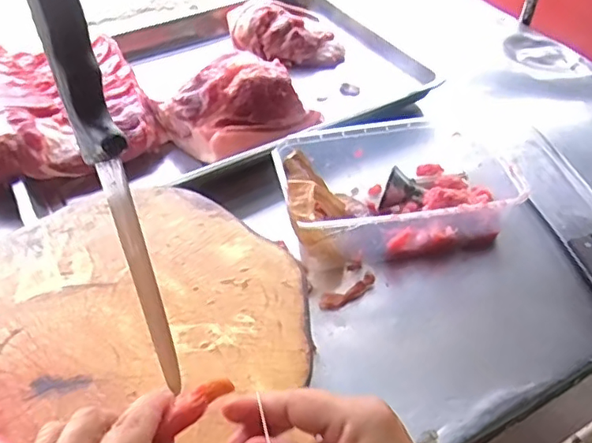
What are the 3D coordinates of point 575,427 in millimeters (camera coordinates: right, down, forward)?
(563, 415, 1136)

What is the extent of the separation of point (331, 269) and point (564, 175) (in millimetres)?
335

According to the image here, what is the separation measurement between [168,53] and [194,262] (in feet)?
1.681

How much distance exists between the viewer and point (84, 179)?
2.316 ft

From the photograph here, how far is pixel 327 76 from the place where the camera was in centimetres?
88.2

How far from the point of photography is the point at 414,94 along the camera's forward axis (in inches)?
30.88

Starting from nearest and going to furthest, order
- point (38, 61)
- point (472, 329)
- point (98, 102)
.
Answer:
point (98, 102), point (472, 329), point (38, 61)

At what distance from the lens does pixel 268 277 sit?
49.0cm

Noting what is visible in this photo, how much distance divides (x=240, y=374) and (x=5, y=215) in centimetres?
42.4

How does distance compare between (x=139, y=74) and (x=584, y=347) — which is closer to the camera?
(x=584, y=347)

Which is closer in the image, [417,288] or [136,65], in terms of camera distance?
[417,288]

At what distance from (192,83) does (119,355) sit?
0.403m

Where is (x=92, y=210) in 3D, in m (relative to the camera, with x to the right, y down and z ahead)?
(-0.198, -0.010, 0.551)

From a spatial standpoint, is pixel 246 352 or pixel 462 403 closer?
pixel 246 352

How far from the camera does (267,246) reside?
517 mm

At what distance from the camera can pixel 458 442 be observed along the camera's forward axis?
1.591 ft

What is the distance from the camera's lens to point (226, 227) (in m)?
0.534

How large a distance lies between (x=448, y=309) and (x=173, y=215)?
297mm

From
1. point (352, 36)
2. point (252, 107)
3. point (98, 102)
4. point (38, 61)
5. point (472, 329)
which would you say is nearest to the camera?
point (98, 102)

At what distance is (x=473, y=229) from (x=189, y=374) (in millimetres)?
347

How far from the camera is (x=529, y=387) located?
1.719 ft

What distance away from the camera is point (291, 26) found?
87.5 centimetres

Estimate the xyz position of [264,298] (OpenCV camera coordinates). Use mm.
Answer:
(-26, 65, 474)
